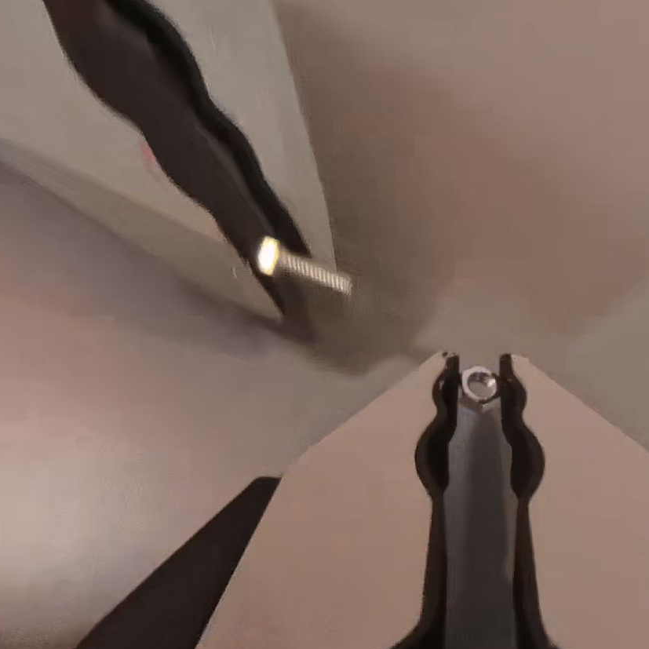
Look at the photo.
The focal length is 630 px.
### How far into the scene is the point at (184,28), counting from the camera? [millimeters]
143 mm

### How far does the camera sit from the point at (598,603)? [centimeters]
7 cm

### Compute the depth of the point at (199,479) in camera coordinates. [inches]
6 in

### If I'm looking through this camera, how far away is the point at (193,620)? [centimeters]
7 cm

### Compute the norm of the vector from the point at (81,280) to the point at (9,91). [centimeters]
7 cm

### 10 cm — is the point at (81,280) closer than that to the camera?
no

